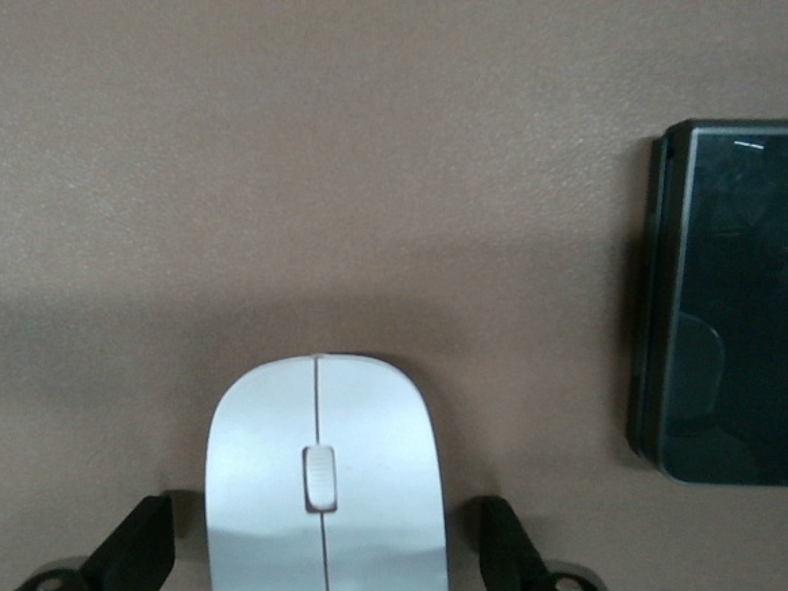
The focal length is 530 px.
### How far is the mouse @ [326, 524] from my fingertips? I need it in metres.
The straight-line distance between the gripper tips and the mouse @ [326, 524] is 0.048 metres.

